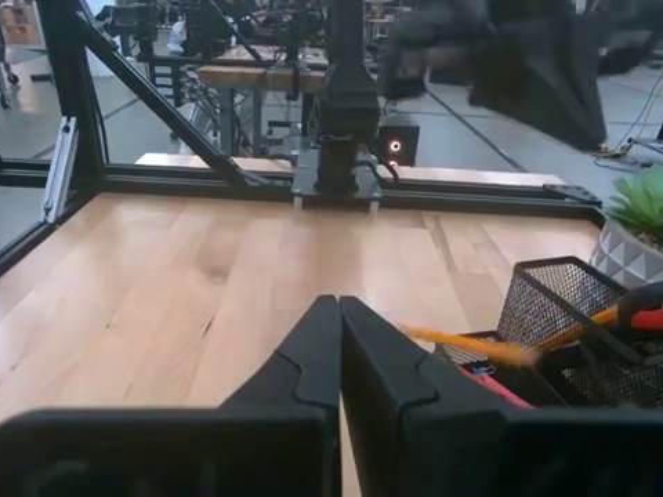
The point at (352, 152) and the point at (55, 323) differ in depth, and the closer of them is the point at (55, 323).
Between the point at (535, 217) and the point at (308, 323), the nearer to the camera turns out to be the point at (308, 323).
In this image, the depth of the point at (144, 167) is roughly 67.6cm.
